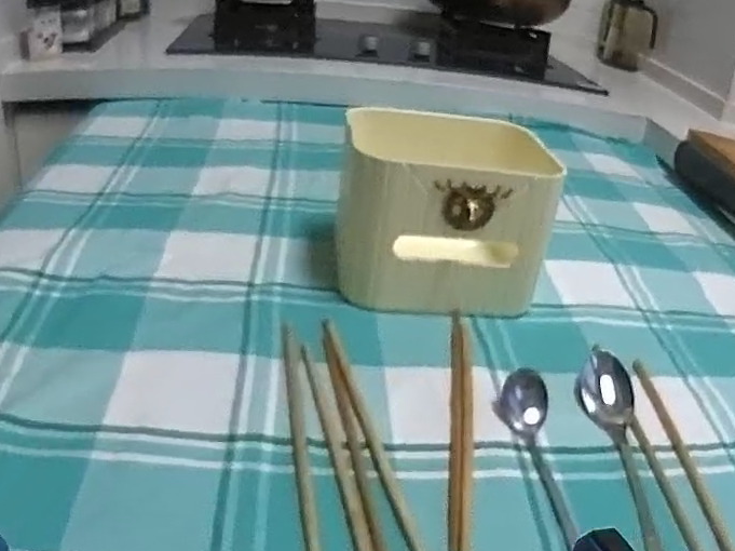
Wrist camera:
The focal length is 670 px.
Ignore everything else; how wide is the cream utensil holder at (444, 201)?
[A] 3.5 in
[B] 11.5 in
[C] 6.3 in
[C]
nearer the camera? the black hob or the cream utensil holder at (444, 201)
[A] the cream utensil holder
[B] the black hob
[A]
